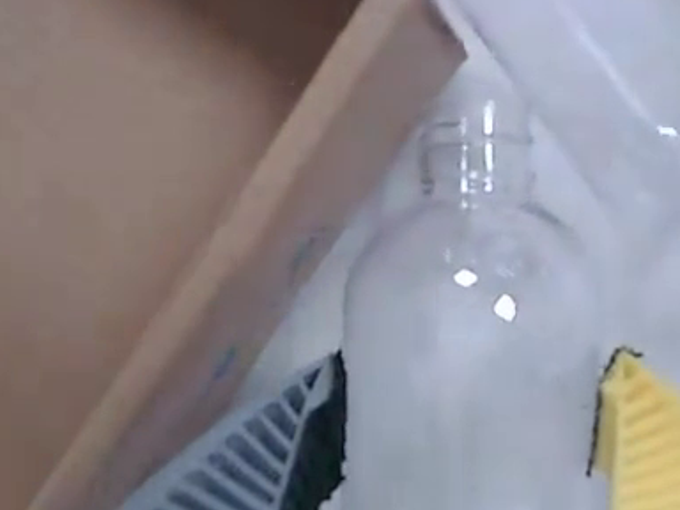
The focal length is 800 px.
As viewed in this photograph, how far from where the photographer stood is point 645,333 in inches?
5.71

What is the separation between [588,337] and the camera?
0.15m

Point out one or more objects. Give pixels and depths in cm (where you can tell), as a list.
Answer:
- uncapped bottle (470, 291)
- cardboard box (55, 185): 17.6 cm

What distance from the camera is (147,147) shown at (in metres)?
0.17

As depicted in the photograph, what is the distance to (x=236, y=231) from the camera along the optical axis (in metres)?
0.11

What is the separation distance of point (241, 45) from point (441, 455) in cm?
9.0

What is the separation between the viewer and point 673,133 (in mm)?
145

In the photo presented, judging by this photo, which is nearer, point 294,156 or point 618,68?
point 294,156

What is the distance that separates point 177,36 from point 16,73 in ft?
0.12

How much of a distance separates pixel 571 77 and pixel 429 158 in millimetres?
31

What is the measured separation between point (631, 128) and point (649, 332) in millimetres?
38

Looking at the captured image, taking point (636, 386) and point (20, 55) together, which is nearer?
point (636, 386)

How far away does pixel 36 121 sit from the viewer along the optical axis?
177 mm

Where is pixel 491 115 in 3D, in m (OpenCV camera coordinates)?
(0.029, -0.027, 0.152)

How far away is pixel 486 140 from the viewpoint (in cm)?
15.1

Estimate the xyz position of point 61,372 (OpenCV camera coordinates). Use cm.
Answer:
(-5.9, 2.5, 17.7)

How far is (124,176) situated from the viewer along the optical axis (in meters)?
0.17
